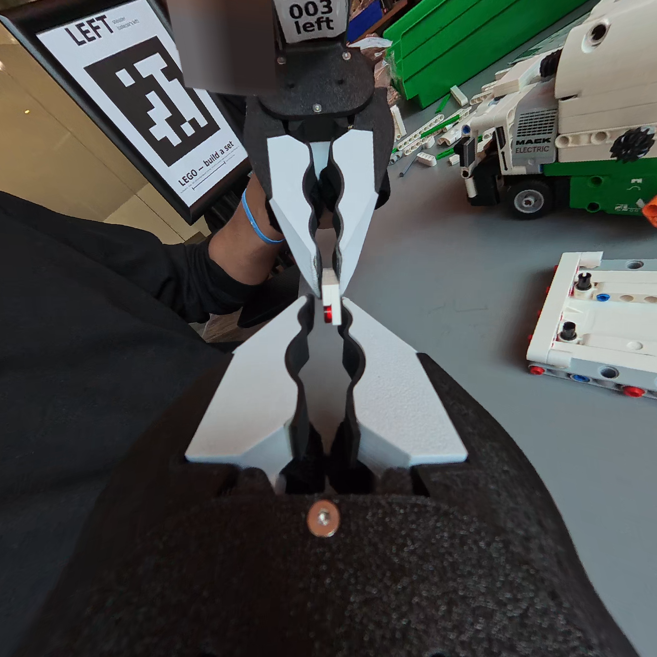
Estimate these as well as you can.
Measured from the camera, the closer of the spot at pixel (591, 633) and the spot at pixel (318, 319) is the spot at pixel (591, 633).
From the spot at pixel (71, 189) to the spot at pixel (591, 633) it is 276.6cm.
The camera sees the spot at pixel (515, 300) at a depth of 16.9cm.
